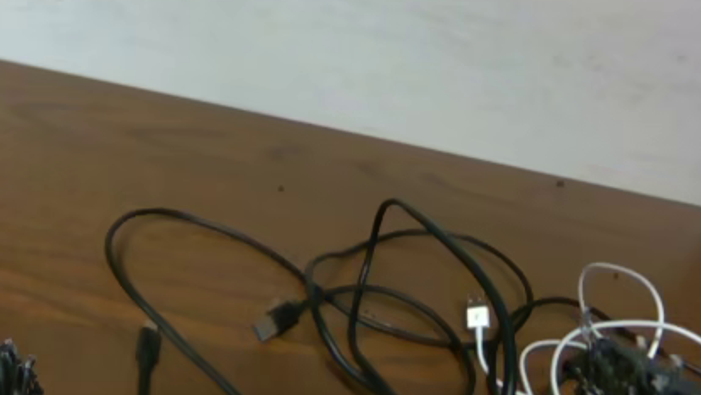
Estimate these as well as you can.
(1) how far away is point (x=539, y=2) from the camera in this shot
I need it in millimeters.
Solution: That's 572 mm.
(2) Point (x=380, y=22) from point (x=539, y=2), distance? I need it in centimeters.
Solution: Roughly 16.0 cm in a straight line.
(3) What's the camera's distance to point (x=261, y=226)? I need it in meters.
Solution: Approximately 0.426 m.
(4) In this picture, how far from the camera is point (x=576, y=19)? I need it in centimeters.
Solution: It's 58.2 cm away.
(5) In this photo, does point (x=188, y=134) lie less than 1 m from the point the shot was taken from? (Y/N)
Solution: Y
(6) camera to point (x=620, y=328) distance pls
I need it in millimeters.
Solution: Somewhere near 434 mm.
